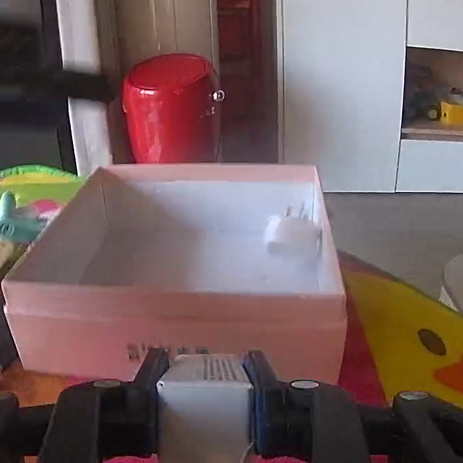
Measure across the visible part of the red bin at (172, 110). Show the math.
Physical span ≈ 25.7 cm
Edges: (123, 109), (220, 107)
Span in pixels = sqrt((220 - 123)^2 + (109 - 107)^2) = 97 px
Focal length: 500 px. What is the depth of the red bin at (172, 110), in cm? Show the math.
Depth = focal length * physical span / span in pixels = 500 * 25.7 / 97 = 132.5 cm
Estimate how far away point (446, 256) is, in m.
1.468
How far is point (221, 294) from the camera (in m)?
0.265
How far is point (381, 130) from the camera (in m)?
1.707
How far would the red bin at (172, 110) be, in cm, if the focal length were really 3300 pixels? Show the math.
Depth = focal length * physical span / span in pixels = 3300 * 25.7 / 97 = 874.3 cm
